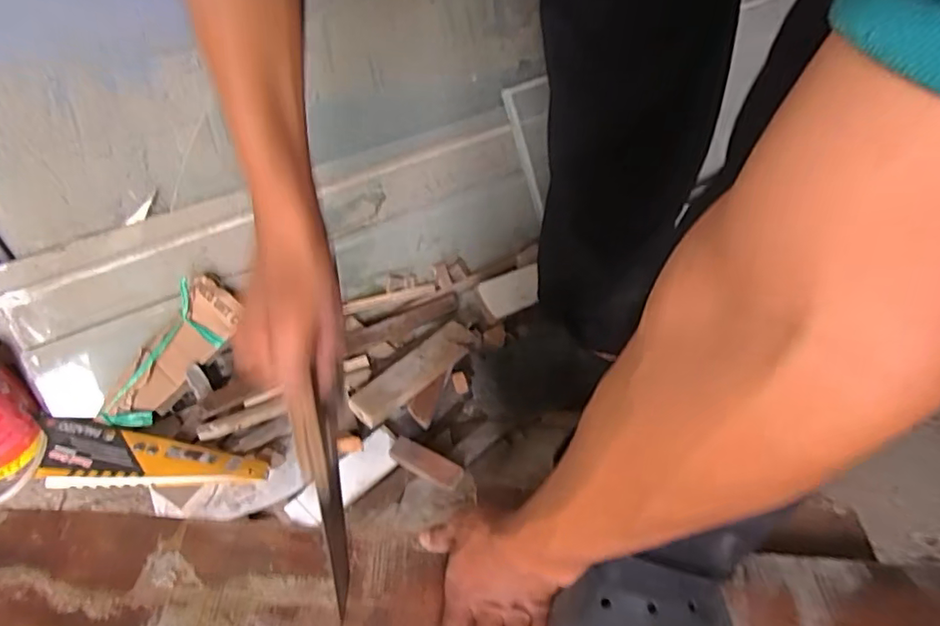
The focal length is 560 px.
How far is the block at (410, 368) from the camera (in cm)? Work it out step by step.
Edge pixels: (357, 418), (468, 329)
Real span ≈ 21.2 cm
Span in pixels = √((468 - 357)² + (418 - 329)²) = 142 px
Distance from the camera = focal length · real span / span in pixels = 560 · 21.2 / 142 = 83.6 cm
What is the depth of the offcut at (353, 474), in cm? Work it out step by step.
Edge pixels: (291, 521), (393, 438)
Real span ≈ 18.0 cm
Span in pixels = √((393 - 291)² + (521 - 438)²) = 132 px
Distance from the camera = focal length · real span / span in pixels = 560 · 18.0 / 132 = 76.4 cm
